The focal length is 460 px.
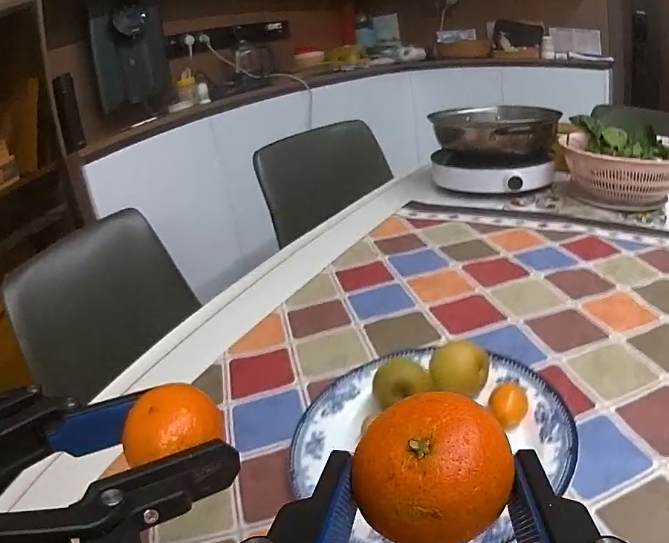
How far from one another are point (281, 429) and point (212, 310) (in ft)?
0.887

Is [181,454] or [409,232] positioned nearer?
[181,454]

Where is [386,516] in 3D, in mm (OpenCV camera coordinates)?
(10, 55, 93)

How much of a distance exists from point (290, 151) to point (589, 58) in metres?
1.507

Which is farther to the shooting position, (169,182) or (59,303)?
(169,182)

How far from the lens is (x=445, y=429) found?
0.312 feet

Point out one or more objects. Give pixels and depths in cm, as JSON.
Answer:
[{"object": "plate", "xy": [310, 444], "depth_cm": 34.1}]

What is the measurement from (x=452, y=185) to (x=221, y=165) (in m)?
0.683

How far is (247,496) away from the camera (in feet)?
1.046

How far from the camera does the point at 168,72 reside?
1.401 meters

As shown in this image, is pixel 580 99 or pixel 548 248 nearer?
pixel 548 248

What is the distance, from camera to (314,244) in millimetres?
750

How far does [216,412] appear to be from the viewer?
156mm

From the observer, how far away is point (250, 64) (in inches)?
63.97

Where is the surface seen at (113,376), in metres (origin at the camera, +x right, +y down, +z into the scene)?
(-0.444, 0.186, 0.813)

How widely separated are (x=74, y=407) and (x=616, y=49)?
2.265 metres

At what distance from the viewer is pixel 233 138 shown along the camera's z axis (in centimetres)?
125.0

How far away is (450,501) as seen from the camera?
3.47 inches
